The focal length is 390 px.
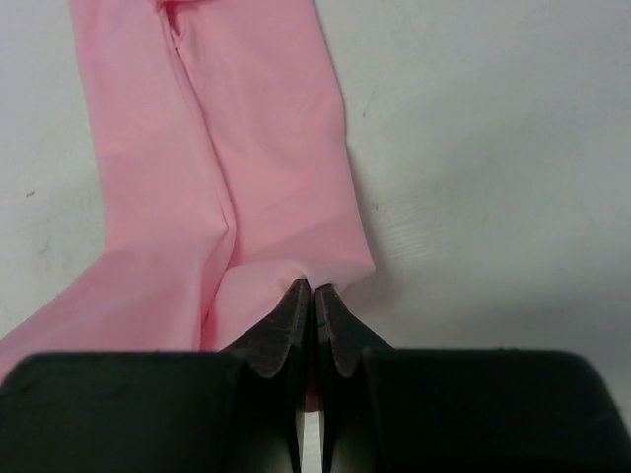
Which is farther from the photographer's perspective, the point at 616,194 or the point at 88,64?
the point at 88,64

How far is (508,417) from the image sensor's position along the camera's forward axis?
0.029m

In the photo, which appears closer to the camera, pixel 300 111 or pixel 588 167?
pixel 588 167

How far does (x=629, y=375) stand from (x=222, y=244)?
262 millimetres

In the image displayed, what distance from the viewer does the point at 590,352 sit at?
0.221 m

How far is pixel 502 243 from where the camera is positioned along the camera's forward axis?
241mm

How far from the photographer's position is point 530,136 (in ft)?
0.798

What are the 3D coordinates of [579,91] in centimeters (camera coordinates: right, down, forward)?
(16.5, -8.9, 23.8)

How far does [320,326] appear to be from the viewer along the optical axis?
3.75 inches

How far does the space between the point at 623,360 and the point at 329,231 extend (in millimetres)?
183

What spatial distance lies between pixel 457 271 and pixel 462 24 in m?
0.169

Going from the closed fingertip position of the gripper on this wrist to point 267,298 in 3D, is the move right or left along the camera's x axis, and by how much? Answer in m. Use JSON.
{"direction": "left", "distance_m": 0.024}

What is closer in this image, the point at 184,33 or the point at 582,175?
the point at 582,175

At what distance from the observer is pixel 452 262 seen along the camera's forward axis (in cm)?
24.9

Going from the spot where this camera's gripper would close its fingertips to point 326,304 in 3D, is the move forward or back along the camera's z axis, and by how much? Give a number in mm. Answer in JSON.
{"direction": "back", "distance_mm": 36}

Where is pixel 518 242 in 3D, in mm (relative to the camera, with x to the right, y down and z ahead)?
(127, 5, 239)

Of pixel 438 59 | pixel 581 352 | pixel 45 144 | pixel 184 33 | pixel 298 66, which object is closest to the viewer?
pixel 581 352

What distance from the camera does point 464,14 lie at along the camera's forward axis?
26.4cm

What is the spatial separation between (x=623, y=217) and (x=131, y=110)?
0.366 meters

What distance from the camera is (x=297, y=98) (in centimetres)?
29.0

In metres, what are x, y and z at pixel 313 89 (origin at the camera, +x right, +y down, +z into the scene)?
(0.000, -0.108, 0.287)

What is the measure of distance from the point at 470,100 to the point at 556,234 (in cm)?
10.2

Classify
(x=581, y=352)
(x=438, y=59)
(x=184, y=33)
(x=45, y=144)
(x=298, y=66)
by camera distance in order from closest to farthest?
(x=581, y=352), (x=438, y=59), (x=298, y=66), (x=184, y=33), (x=45, y=144)

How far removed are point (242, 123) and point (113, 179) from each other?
125mm

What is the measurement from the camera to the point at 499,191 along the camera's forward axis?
0.804ft

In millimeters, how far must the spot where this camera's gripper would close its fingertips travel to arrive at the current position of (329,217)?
115

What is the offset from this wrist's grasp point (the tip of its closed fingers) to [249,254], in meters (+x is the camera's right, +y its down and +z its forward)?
(-0.042, -0.005, 0.128)
